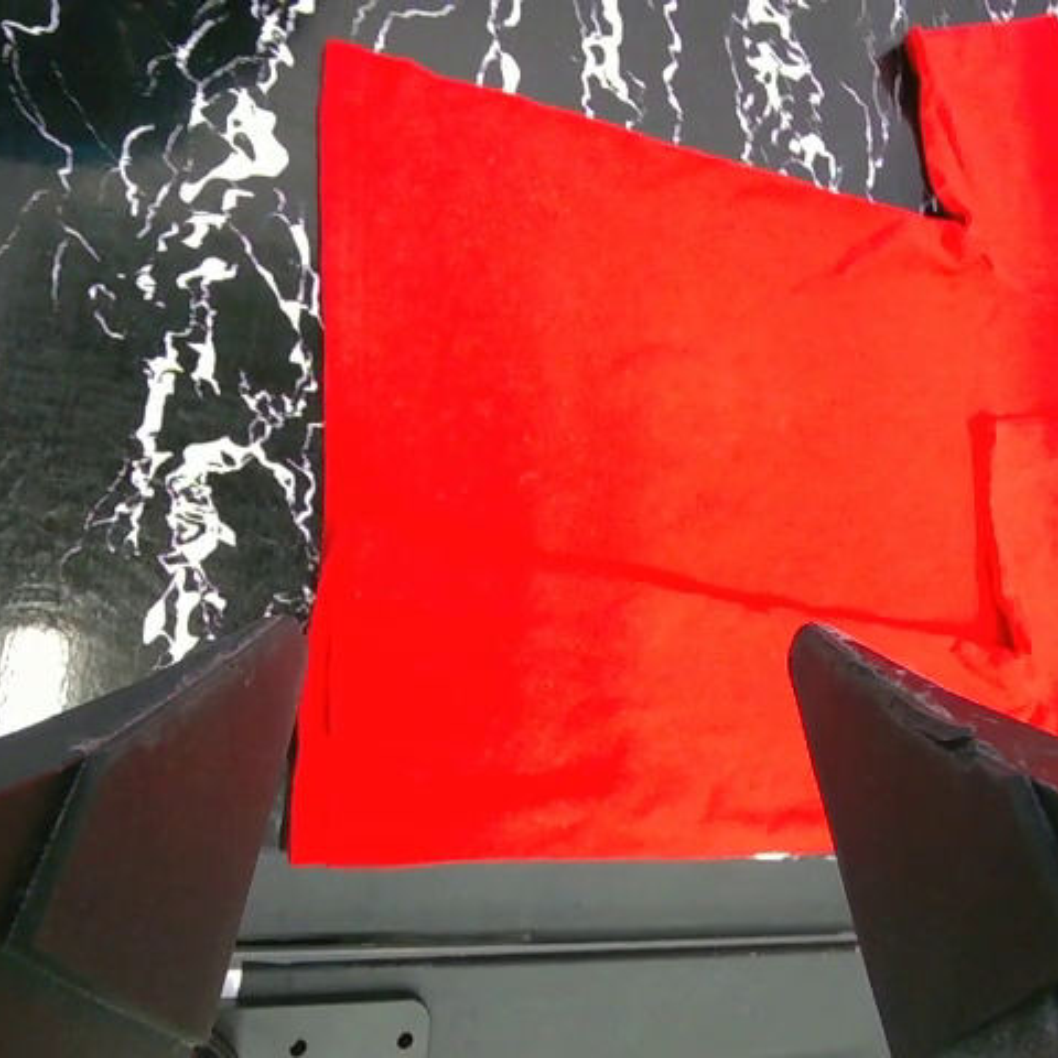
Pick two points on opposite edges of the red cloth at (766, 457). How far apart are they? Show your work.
Real span ≈ 35.0 cm
Edges: (756, 172), (782, 849)
Span in pixels = √((782 - 756)² + (849 - 172)²) = 677 px
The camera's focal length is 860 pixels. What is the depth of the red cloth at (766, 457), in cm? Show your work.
Distance from the camera = focal length · real span / span in pixels = 860 · 35.0 / 677 = 44.5 cm
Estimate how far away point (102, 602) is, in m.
0.319
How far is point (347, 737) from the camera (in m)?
0.341
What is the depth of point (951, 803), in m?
0.094
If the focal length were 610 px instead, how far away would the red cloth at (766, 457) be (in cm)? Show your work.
Distance from the camera = focal length · real span / span in pixels = 610 · 35.0 / 677 = 31.5 cm
